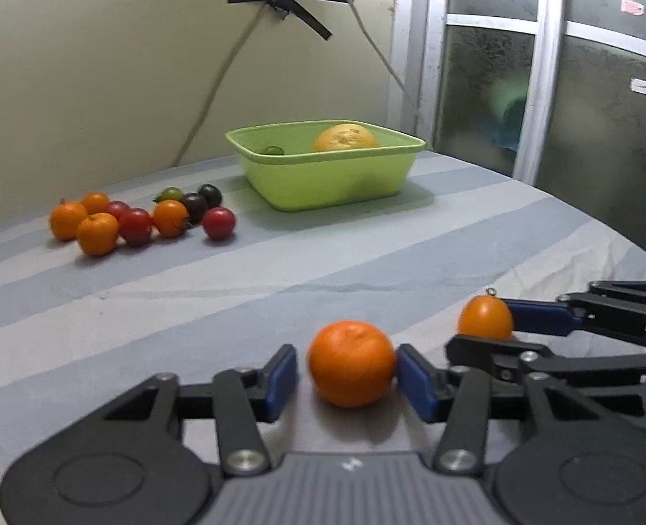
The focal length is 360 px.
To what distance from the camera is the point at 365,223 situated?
31.6cm

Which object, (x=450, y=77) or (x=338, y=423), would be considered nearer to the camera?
(x=338, y=423)

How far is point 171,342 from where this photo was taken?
0.647 ft

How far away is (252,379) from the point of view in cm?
10.5

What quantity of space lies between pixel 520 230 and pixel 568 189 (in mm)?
229

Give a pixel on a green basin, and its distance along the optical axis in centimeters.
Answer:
[333, 179], 29.2 centimeters

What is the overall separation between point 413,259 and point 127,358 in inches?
8.37

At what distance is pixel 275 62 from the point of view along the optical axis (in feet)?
1.641

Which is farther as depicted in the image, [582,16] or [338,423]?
[582,16]

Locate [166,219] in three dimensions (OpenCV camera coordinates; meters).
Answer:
(-0.126, -0.034, 0.268)

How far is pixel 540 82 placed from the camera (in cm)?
40.3

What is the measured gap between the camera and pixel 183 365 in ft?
0.600

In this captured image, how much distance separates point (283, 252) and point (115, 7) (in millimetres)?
406

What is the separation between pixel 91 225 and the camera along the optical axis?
0.240 metres

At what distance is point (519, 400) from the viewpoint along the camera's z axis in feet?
0.274

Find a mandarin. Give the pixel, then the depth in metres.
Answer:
(351,363), 0.132 metres

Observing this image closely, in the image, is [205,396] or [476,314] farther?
[476,314]

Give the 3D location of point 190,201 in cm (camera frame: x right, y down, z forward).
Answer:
(-11.3, -5.2, 29.0)

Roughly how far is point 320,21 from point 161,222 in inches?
17.70
